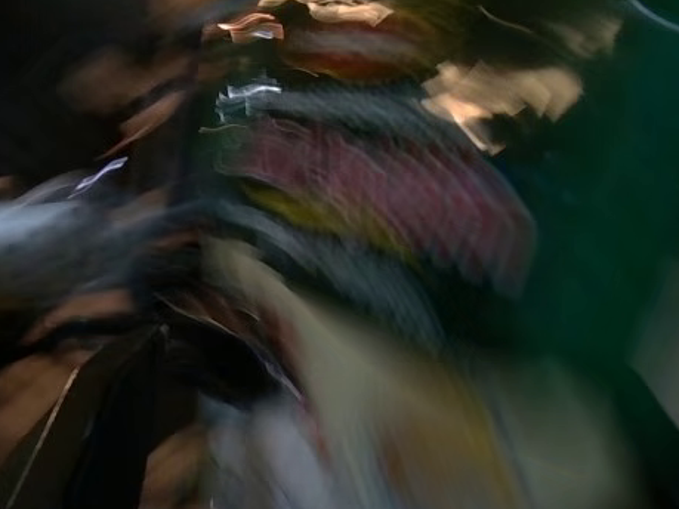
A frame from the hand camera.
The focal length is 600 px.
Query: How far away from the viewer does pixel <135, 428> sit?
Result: 3.6in
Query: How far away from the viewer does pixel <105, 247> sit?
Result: 9.8in
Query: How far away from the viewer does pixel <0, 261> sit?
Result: 11.1in
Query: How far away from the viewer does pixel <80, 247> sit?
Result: 9.8in
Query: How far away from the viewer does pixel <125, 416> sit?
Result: 3.3in
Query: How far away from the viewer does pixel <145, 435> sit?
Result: 3.9in
